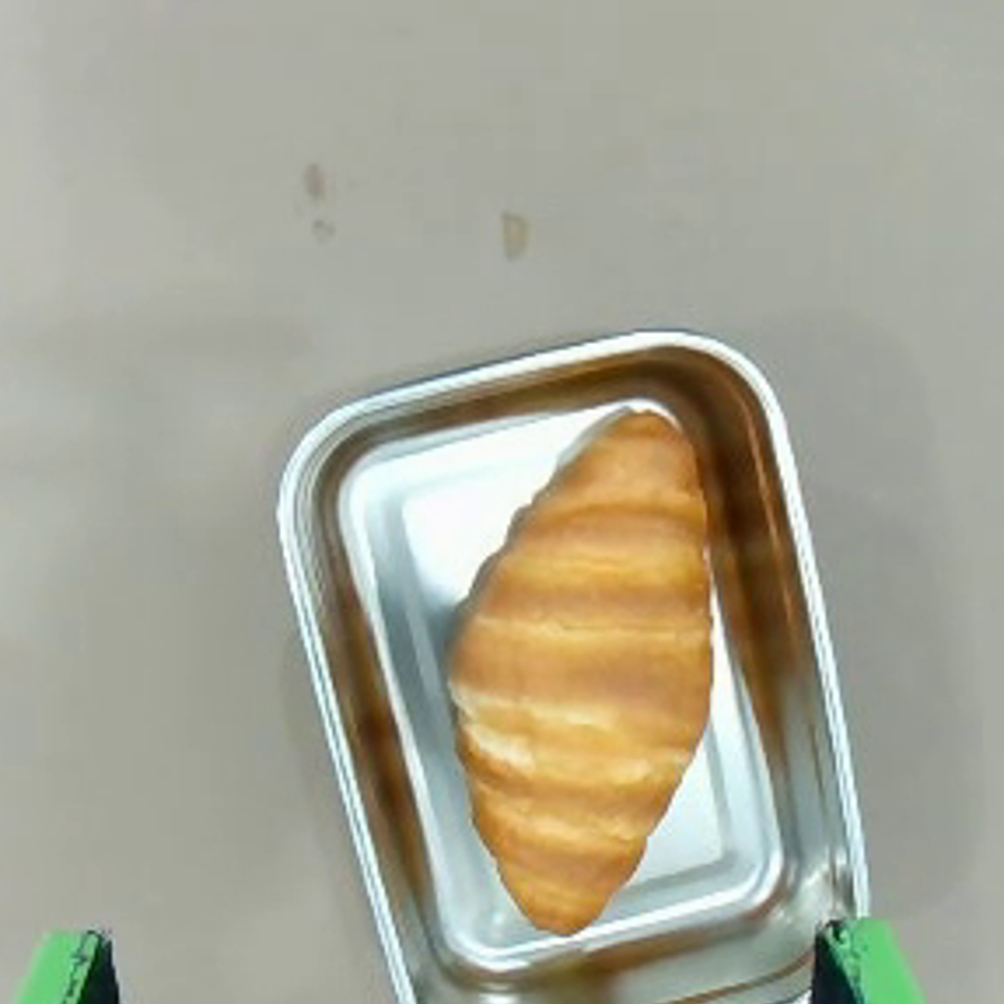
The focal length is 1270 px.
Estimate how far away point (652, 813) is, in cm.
33.2
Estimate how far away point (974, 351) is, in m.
0.349
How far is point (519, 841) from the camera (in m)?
0.335
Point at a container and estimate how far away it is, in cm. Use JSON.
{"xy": [411, 481], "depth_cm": 35.5}
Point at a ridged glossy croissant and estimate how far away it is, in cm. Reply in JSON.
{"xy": [582, 645], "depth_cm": 32.0}
